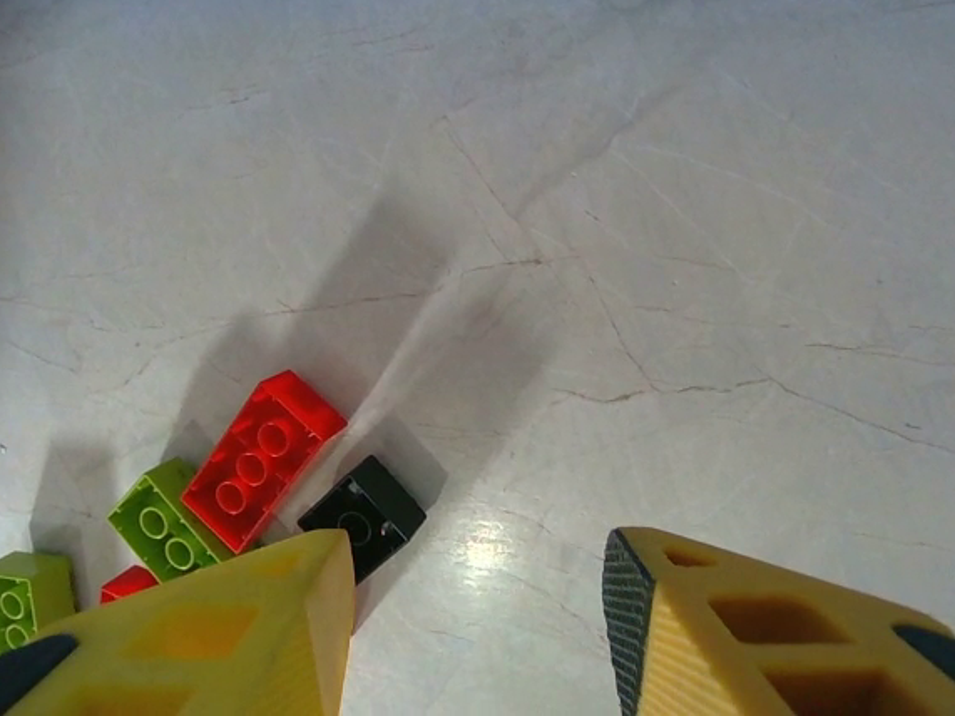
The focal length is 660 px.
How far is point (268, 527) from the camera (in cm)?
26.8
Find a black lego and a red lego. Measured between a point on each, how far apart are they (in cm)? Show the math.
Black lego: pixel (363, 516), depth ~ 23.1 cm
Red lego: pixel (263, 457), depth ~ 24.0 cm
Offset across the image ~ 4.2 cm
Depth offset = 24.0 - 23.1 = 0.9 cm
Total distance = sqrt(offset across the image**2 + depth offset**2) = sqrt(4.2**2 + 0.9**2) = 4.3 cm
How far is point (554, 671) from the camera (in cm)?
24.5
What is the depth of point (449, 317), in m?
0.23
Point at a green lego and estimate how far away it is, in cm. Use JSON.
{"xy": [168, 516], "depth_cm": 25.8}
